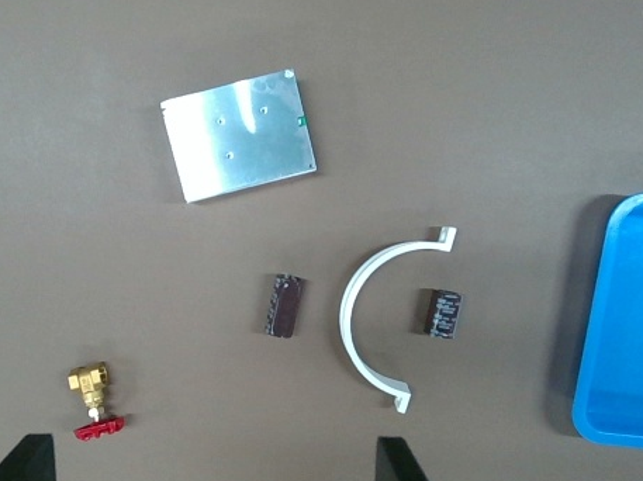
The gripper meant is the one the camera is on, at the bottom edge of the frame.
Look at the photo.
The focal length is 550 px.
Input: Along the approach vector, what's the offset from the TCP to the metal plate at <239, 135>?
Output: About 370 millimetres
Input: In the picture from the camera on the wrist, what's the up/down difference between the metal plate at <239, 135> and the gripper's direction line?
Output: Up 149 millimetres
